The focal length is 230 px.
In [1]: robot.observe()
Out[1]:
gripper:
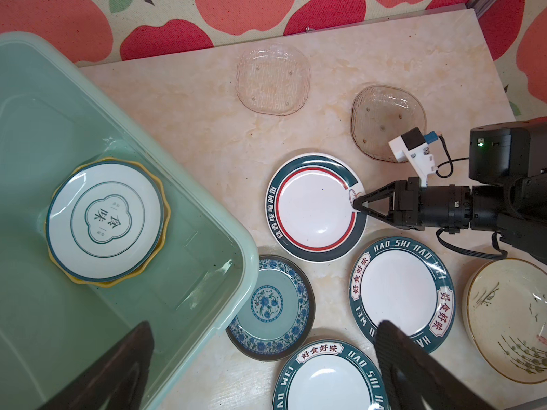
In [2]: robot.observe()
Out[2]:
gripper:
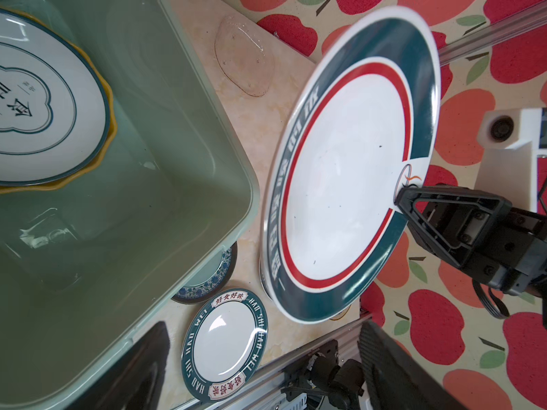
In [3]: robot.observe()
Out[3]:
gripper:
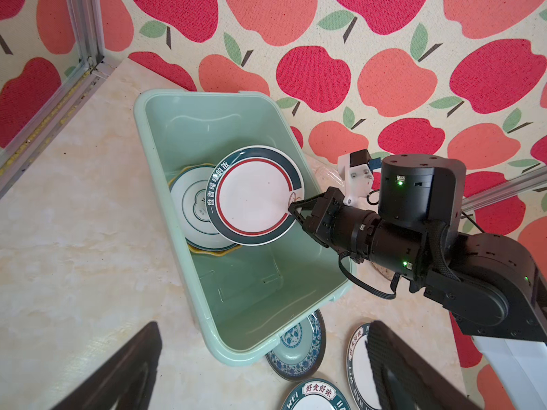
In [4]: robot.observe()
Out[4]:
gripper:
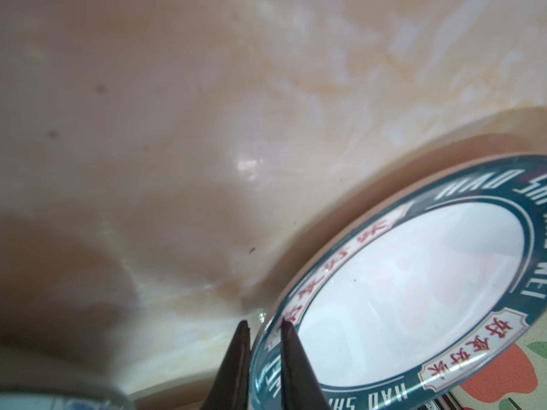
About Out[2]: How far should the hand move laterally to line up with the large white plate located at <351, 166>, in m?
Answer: Right by 0.061 m.
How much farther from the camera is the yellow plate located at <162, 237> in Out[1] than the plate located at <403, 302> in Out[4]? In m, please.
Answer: 0.242 m.
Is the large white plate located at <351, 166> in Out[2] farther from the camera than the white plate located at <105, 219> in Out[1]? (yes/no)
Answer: No.
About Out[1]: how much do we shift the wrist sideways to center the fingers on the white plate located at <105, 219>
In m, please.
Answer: Left by 0.257 m.
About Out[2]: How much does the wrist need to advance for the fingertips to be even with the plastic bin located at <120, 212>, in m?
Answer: Approximately 0.236 m.
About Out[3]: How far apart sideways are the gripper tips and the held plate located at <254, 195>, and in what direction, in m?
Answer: Left by 0.016 m.
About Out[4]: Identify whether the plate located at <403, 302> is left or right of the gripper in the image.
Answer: Right.
